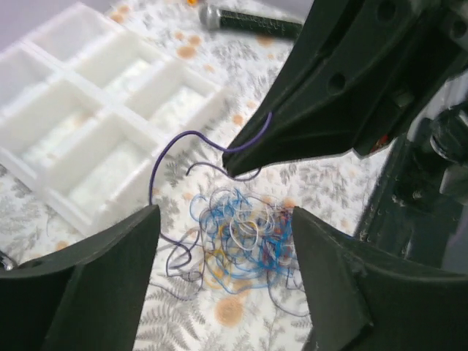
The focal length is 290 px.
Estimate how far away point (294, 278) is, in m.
0.439
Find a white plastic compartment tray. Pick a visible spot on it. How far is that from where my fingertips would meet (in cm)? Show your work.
Where the fingertips would meet: pixel (225, 212), depth ≈ 14.9 cm
White plastic compartment tray: pixel (95, 100), depth ≈ 48.0 cm
Ahead = object depth − fingertip depth = 48.0 − 14.9 = 33.1 cm
Right of the fingertips ≈ -22.2 cm
Down from the fingertips ≈ -14.9 cm
Distance = √(ahead² + right² + down²) = √(33.1² + (-22.2)² + (-14.9)²) = 42.5 cm
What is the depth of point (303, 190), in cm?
50.1
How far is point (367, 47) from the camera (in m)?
0.116
